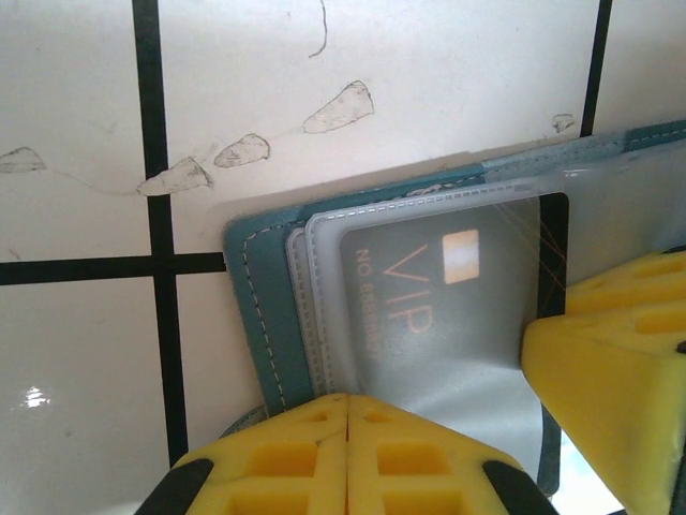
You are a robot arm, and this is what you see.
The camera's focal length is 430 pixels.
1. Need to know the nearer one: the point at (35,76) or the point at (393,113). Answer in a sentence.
The point at (35,76) is closer to the camera.
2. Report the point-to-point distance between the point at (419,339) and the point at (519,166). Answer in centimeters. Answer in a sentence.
It comes to 4.6 cm.
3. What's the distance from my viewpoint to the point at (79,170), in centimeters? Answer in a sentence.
It's roughly 7.1 cm from the lens.
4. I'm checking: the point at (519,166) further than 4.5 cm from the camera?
Yes.
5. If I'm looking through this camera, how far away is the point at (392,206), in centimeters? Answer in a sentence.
Its depth is about 8.7 cm.
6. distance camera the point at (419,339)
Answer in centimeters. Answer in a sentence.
It's roughly 9.5 cm from the lens.
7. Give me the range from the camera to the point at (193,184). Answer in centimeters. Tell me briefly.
Depth: 7.8 cm.
